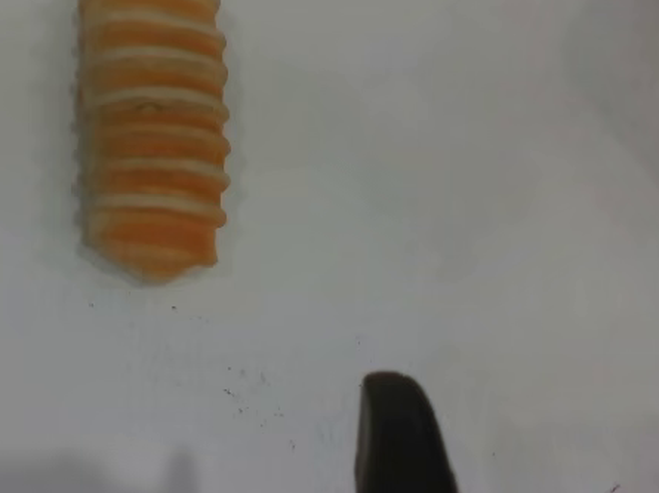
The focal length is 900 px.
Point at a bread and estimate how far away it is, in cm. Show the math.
Pixel: (151, 73)
Endpoints: (79, 116), (225, 110)
Size in pixels = √((225 − 79)² + (116 − 110)²) = 146 px
True size ≈ 6.2 cm
Depth = focal length × true size / size in pixels = 900 × 6.2 / 146 = 38.2 cm
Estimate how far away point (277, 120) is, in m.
0.423
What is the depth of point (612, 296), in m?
0.432
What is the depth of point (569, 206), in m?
0.441
